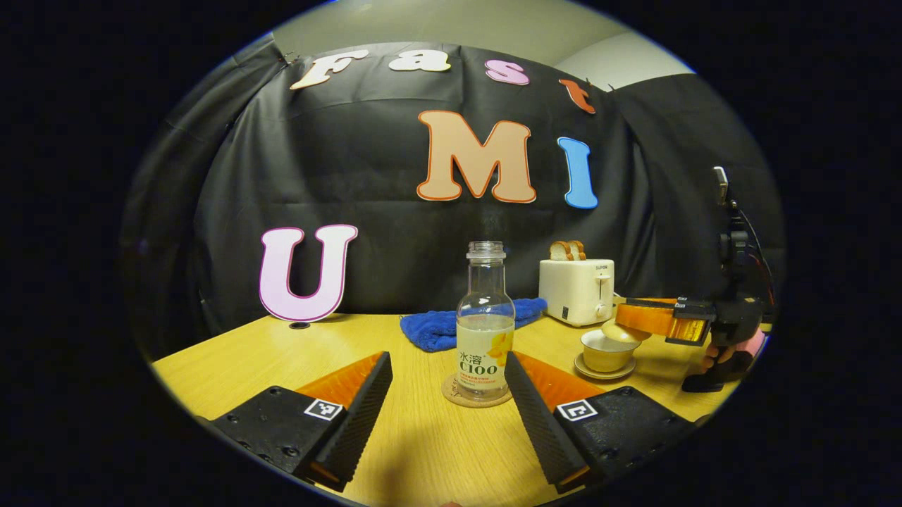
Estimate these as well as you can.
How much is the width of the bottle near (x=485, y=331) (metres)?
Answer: The bottle near (x=485, y=331) is approximately 0.054 metres in width.
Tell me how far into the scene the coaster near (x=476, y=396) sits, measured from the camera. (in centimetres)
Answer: From where the picture was taken, the coaster near (x=476, y=396) is about 20.1 centimetres away.
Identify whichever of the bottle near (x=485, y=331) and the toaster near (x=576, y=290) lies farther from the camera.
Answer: Between the bottle near (x=485, y=331) and the toaster near (x=576, y=290), the one lying at greater depth is the toaster.
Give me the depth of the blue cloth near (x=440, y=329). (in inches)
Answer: The blue cloth near (x=440, y=329) appears at a camera distance of 14.9 inches.
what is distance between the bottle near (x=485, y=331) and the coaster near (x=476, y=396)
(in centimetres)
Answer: Measured point to point, the bottle near (x=485, y=331) and the coaster near (x=476, y=396) are 9.6 centimetres apart.
